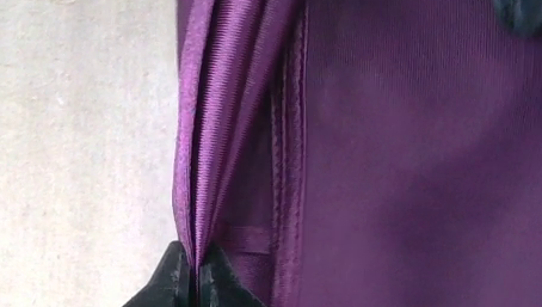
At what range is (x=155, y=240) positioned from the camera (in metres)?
0.18

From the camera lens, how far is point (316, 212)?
5.80 inches

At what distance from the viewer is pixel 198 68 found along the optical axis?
0.449ft

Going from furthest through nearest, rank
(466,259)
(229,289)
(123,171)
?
1. (123,171)
2. (466,259)
3. (229,289)

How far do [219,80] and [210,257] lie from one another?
46mm

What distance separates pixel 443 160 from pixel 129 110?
11.2cm

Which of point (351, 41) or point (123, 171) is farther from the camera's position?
point (123, 171)

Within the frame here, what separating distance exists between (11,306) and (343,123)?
6.11 inches

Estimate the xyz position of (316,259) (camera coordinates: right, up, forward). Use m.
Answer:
(0.012, -0.030, 0.146)

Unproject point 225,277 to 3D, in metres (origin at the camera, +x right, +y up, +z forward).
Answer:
(-0.010, -0.027, 0.110)

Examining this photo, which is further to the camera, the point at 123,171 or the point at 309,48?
the point at 123,171

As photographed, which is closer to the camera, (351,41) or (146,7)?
(351,41)

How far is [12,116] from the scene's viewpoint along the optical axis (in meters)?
0.22

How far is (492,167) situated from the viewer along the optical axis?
13.8 centimetres

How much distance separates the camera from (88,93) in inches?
7.98

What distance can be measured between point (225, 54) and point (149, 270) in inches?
3.27

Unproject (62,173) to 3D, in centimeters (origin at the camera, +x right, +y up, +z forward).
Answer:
(-8.4, -0.8, 20.1)

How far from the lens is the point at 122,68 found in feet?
0.65

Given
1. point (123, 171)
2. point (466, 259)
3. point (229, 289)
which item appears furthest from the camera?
point (123, 171)

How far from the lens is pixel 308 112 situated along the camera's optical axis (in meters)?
0.15

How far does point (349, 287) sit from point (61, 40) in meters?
0.16

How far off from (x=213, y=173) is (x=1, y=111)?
142 mm

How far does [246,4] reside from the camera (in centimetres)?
13.9
